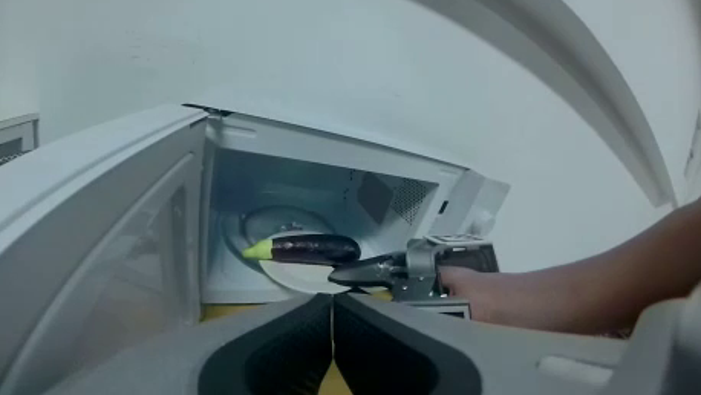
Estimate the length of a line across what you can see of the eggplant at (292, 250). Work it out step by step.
True size ≈ 16.5 cm
Opposite edges: (244, 250), (360, 250)
Size in the image = 360 - 244 = 116 px
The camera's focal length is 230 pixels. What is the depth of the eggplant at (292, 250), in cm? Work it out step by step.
Distance from the camera = focal length · true size / size in the image = 230 · 16.5 / 116 = 32.7 cm
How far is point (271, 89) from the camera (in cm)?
53.4
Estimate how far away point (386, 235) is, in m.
0.398
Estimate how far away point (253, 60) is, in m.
0.506
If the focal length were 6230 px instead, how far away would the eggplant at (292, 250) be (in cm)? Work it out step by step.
Distance from the camera = focal length · true size / size in the image = 6230 · 16.5 / 116 = 886.2 cm
